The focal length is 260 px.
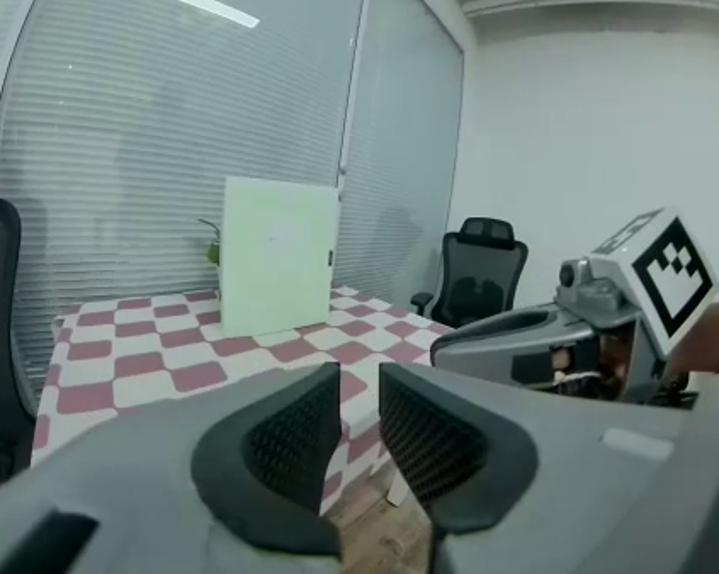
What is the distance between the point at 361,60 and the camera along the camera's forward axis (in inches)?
33.29

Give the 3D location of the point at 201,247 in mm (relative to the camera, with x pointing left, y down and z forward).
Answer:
(472, -106, 688)

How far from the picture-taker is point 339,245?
1.079 meters

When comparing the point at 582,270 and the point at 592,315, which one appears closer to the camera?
the point at 592,315

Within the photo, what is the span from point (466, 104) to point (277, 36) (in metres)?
1.580

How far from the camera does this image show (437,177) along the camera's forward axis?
154.1 cm

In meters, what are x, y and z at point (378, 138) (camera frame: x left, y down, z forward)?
(-0.088, -0.690, 1.062)

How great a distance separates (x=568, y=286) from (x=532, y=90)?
6.840 ft

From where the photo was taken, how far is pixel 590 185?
1256 mm

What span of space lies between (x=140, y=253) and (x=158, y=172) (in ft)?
0.740

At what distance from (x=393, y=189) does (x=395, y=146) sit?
0.724 feet

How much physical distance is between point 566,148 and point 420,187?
3.591 ft

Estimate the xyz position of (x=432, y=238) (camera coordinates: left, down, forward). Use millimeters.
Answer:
(-503, -324, 1694)

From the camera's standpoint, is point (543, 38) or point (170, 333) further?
point (543, 38)

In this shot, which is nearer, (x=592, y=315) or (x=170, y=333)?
(x=592, y=315)

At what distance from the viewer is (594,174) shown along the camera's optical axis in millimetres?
1224

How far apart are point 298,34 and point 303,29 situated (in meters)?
0.036

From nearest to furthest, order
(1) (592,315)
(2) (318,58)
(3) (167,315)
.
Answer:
1. (1) (592,315)
2. (3) (167,315)
3. (2) (318,58)

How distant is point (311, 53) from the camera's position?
690mm

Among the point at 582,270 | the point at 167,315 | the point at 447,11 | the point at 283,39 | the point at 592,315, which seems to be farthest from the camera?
the point at 447,11

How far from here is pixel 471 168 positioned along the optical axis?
1644mm

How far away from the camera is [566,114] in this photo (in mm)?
1220

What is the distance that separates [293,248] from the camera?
52.0 centimetres
